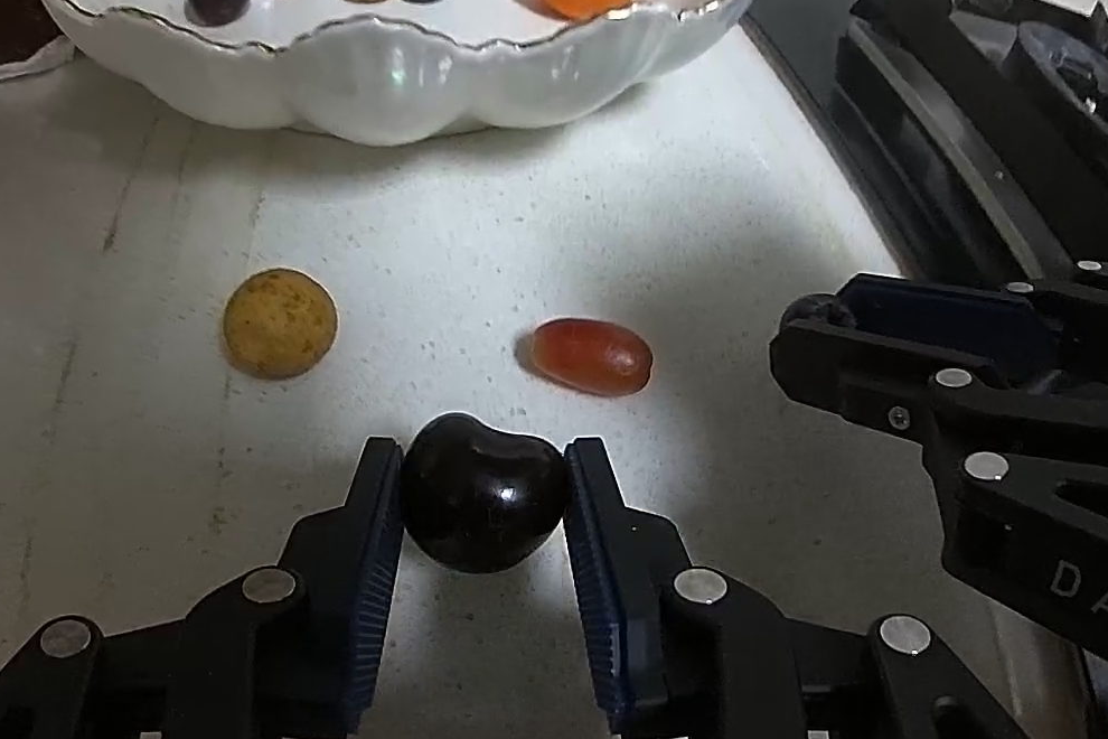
Prompt: For a robot that picked up the dark cherry near (487, 493), which way would it carry it to reach the speckled yellow fruit near (281, 321), left or right in the frame? Return JSON.
Response: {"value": "left"}

Prompt: If the dark cherry near (487, 493) had to go to where the scalloped white bowl near (387, 74) is, what would the move be in the camera's left/right, up/down and forward/back directions? [inches] Use signs: + is right and down and forward. Return JSON.
Response: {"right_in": -0.9, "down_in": -3.2, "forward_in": 1.8}

Prompt: When the speckled yellow fruit near (281, 321) is moved to the dark cherry near (487, 493), is the motion up or down in the image? Return JSON.
Response: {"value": "down"}

